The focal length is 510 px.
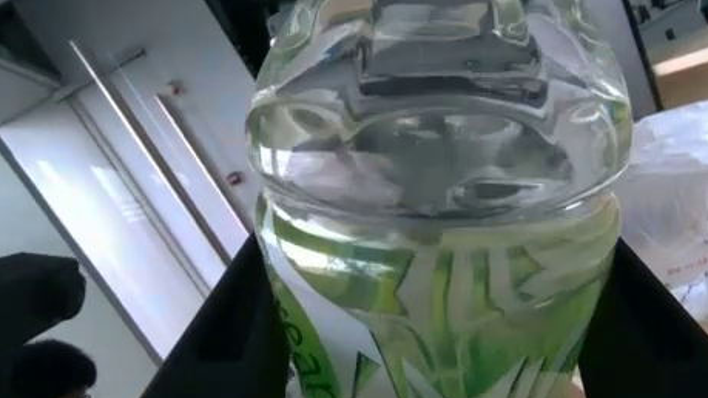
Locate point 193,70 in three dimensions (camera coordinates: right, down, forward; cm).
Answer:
(-120.9, -97.6, 400.3)

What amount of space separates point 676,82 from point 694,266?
0.45 metres

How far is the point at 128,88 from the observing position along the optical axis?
400.9cm

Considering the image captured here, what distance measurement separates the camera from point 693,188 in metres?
0.59

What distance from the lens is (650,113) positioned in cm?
75.7

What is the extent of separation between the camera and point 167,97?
3997 millimetres

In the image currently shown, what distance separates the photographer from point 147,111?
13.143ft

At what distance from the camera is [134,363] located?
284.8 centimetres

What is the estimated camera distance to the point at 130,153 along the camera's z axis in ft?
12.54

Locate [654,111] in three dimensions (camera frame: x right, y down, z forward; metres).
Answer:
(0.467, -0.135, 0.752)

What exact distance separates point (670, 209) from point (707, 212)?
0.135ft

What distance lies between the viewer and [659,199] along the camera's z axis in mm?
618

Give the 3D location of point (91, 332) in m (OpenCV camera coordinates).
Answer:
(-1.412, 0.728, 2.798)

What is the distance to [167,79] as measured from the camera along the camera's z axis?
158.47 inches
